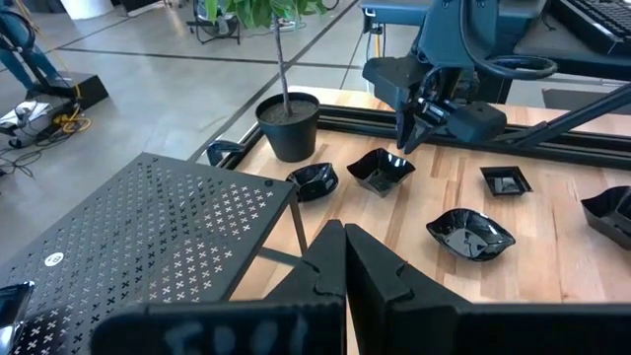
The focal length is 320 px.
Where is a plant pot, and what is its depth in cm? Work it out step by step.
Position in the image: (290, 132)
Endpoints: (260, 127), (316, 127)
Size in pixels = 316 - 260 = 56 px
Physical size ≈ 10.2 cm
Distance from the camera = focal length × physical size / size in pixels = 320 × 10.2 / 56 = 58.3 cm
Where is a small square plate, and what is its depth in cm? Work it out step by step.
Position in the image: (505, 178)
Endpoints: (486, 181), (525, 180)
Size in pixels = √((525 - 486)² + (181 - 180)²) = 39 px
Physical size ≈ 6.2 cm
Distance from the camera = focal length × physical size / size in pixels = 320 × 6.2 / 39 = 50.9 cm
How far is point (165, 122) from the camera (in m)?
2.490
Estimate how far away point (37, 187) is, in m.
2.047
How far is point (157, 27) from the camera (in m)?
4.437
